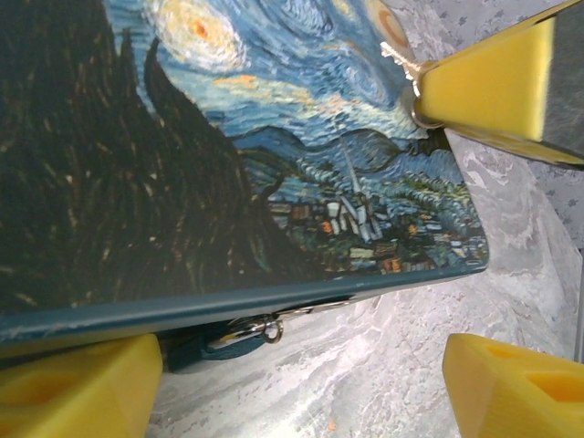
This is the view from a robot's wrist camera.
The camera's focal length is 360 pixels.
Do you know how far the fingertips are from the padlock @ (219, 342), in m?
0.024 metres
